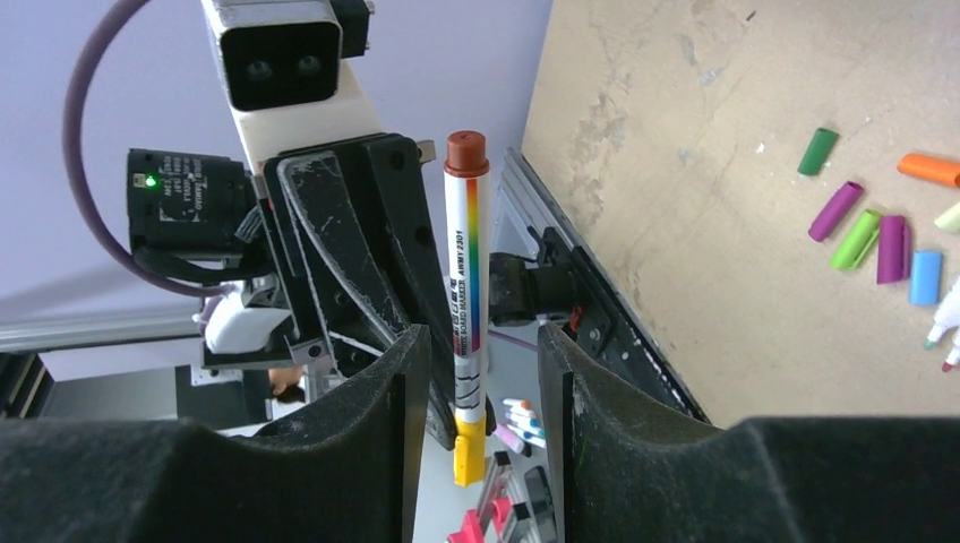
Whether the green cap located at (x=858, y=242) is to the gripper's right.
yes

Compute the distance between the fingertips and the pen located at (x=468, y=164). Answer in metres. Just the number.
0.060

Distance from the jaw tips to the green cap located at (x=858, y=242) along the approach axis (metres)? Just the number.
0.127

